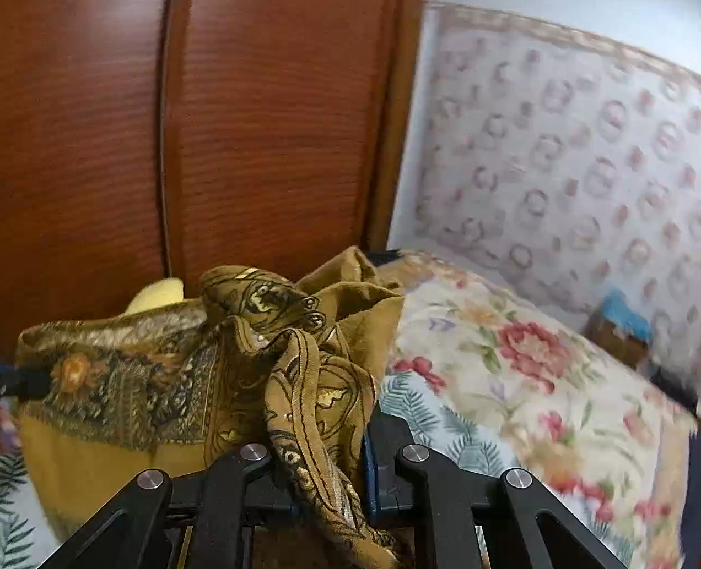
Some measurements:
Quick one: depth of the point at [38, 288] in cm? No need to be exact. 53
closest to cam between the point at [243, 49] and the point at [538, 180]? point at [243, 49]
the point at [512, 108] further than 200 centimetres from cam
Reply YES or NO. NO
